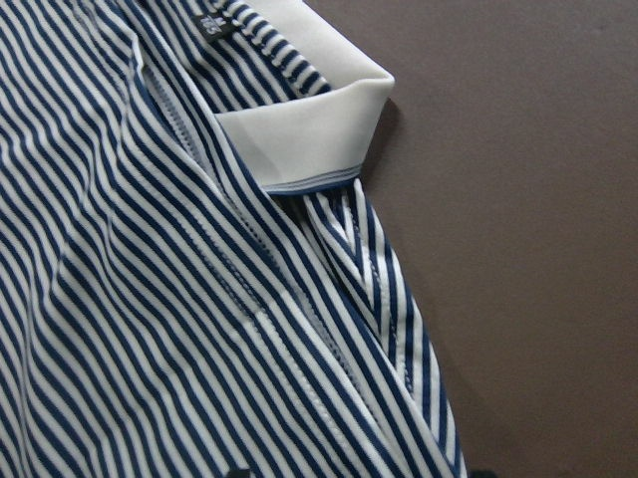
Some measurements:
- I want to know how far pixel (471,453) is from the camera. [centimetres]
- 15.9 centimetres
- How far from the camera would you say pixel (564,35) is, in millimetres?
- 183 millimetres
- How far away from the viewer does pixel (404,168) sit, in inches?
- 7.2 inches
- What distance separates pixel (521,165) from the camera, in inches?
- 6.9 inches
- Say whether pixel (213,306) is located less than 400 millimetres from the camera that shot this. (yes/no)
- Yes
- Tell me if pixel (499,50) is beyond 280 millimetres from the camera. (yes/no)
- No
